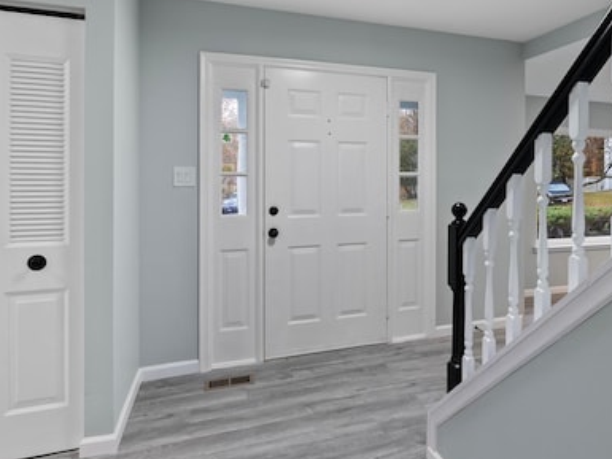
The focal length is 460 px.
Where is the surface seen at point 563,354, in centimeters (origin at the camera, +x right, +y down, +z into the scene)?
(72, 35, 123)

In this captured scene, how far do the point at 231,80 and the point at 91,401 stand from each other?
203 centimetres

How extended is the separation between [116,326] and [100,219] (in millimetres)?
544

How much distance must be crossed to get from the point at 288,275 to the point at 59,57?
1909 millimetres

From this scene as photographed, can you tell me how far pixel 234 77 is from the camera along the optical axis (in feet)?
10.5

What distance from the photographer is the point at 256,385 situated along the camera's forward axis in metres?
3.08

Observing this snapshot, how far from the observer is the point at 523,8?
9.45 feet

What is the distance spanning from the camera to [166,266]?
10.6 feet

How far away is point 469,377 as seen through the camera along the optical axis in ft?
5.81

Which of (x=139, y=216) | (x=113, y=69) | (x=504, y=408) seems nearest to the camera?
(x=504, y=408)

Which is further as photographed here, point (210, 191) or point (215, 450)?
point (210, 191)

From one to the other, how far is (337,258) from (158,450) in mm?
1641

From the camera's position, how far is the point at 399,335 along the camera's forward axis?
3656 mm

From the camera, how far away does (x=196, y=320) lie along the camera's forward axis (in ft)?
10.8

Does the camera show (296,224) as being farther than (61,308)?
Yes

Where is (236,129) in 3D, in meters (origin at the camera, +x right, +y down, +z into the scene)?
(-0.46, -0.70, 3.26)

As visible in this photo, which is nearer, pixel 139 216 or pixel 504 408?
pixel 504 408

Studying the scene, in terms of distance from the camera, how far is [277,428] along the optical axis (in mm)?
2549

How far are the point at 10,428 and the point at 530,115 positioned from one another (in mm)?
5265

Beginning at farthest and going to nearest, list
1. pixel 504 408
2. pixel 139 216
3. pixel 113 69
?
pixel 139 216
pixel 113 69
pixel 504 408

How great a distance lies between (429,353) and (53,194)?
257cm

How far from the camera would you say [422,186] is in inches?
141

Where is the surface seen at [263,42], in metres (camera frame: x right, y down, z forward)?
(-0.29, -1.32, 3.20)
